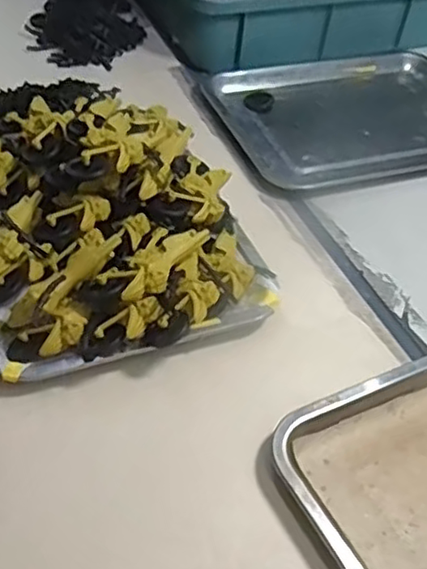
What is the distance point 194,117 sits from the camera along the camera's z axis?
800 millimetres

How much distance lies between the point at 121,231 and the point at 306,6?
48.7 centimetres

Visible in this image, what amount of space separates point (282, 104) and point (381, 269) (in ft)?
1.031

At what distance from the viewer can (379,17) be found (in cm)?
93.2

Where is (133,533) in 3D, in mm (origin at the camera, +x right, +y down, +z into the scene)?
(-56, 174, 410)

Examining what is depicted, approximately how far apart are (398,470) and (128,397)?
0.219 metres

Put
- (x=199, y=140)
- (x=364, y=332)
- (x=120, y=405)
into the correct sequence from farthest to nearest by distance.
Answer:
(x=199, y=140), (x=364, y=332), (x=120, y=405)

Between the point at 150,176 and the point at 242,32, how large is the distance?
38.6 cm

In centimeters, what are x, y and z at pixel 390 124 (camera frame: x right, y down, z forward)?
(22.8, -20.1, 83.5)

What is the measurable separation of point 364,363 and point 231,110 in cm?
42.5

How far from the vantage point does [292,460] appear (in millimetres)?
450

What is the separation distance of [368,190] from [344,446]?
0.353 metres

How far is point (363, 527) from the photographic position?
41.6cm

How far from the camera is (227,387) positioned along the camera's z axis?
1.657 feet

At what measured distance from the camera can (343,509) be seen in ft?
1.398

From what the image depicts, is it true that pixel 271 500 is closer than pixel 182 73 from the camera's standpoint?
Yes

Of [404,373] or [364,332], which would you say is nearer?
[404,373]

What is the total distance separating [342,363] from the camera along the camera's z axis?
0.527 meters

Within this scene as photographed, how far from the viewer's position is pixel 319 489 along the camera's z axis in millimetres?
437

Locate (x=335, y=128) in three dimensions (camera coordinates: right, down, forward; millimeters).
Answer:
(152, -190, 812)

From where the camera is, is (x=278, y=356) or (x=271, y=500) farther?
(x=278, y=356)

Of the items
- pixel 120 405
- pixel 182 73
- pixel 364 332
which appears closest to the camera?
pixel 120 405

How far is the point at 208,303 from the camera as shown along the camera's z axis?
0.501 m
